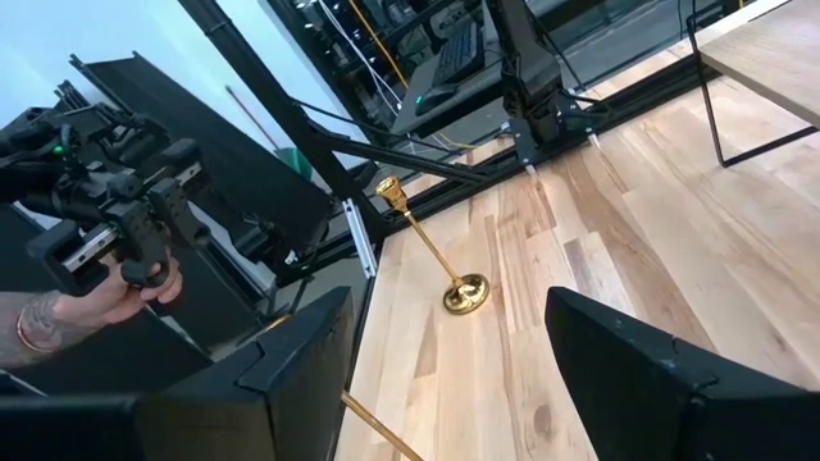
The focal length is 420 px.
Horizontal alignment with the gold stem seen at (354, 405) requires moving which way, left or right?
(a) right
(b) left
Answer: (b) left
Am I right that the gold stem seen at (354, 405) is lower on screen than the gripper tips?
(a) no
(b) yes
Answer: (b) yes
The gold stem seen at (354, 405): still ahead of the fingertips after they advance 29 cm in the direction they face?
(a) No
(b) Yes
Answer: (a) No
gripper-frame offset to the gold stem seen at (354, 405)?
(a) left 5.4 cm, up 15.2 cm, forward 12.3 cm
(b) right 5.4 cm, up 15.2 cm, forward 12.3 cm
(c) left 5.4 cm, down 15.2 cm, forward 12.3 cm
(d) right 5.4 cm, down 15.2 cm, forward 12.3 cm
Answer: (c) left 5.4 cm, down 15.2 cm, forward 12.3 cm
